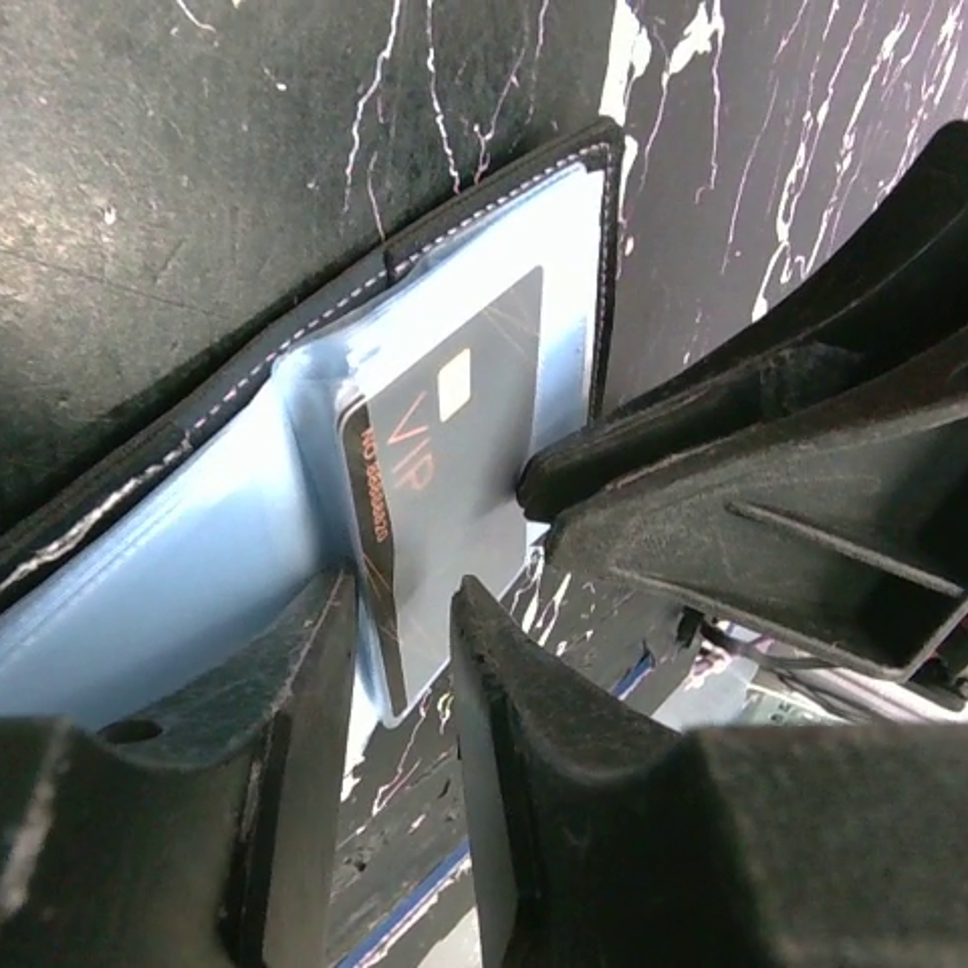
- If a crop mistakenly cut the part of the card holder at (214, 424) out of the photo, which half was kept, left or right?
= right
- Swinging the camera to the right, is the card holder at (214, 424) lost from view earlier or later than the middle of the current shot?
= earlier
